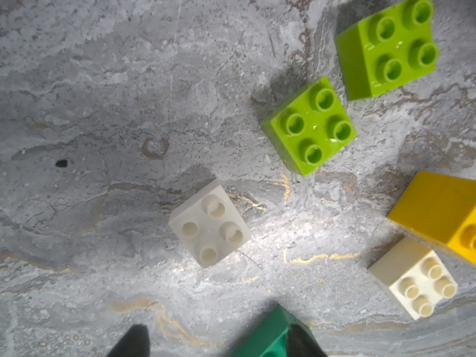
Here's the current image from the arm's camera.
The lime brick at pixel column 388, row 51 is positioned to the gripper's right.
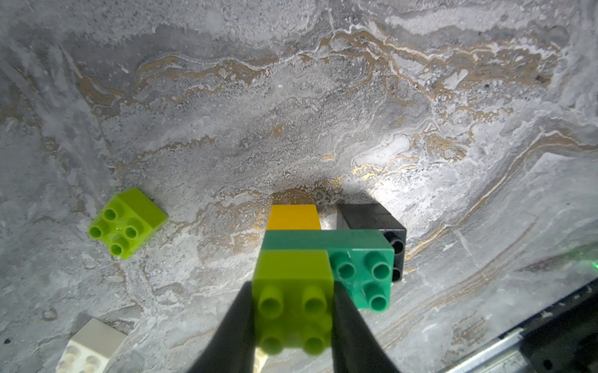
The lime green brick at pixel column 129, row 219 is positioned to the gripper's left.
